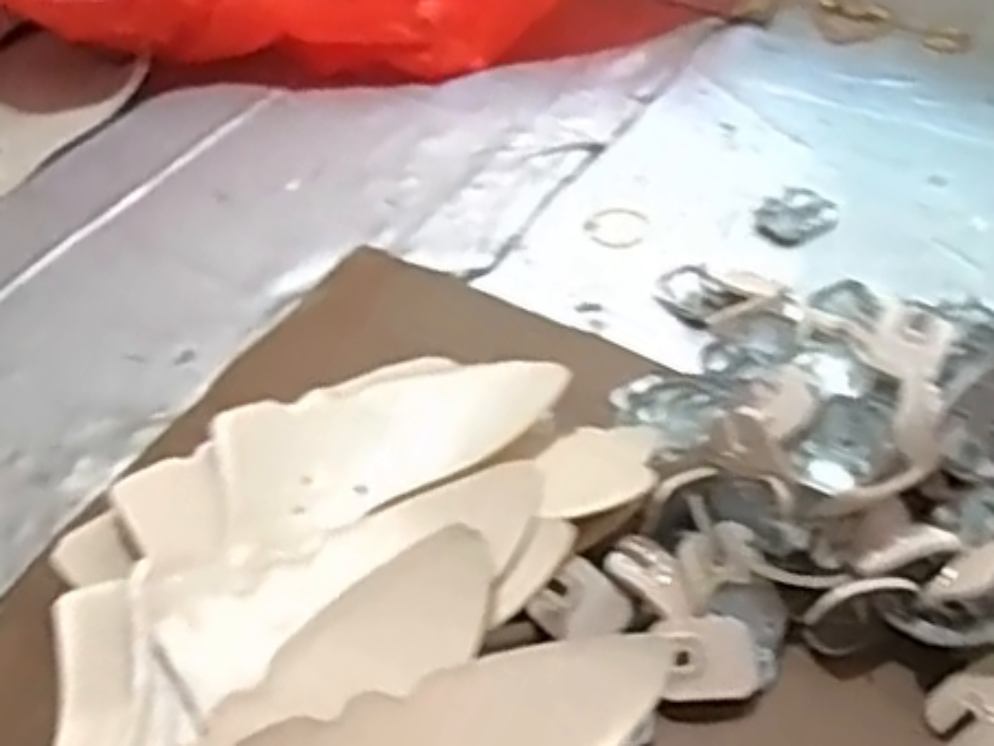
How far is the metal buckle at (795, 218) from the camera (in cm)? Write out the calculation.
Opposite edges: (752, 217), (838, 217)
Actual size: about 4.5 cm
Apparent size = 838 - 752 = 86 px
Focal length: about 1310 px
Distance = focal length * actual size / apparent size = 1310 * 4.5 / 86 = 68.5 cm
